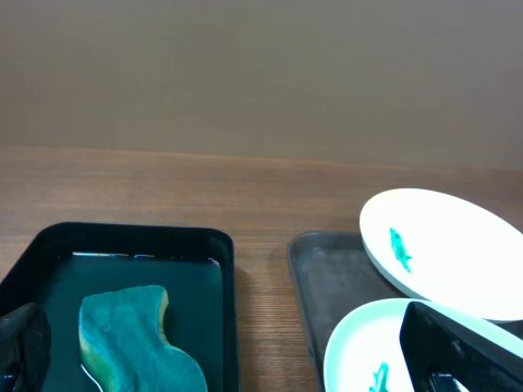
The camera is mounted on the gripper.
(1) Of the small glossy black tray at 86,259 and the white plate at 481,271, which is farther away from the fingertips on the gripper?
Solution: The white plate
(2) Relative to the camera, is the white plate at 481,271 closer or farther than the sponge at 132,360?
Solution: Farther
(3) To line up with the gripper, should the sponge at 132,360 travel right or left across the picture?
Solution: Right
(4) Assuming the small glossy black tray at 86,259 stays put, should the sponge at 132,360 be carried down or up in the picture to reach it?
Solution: Up
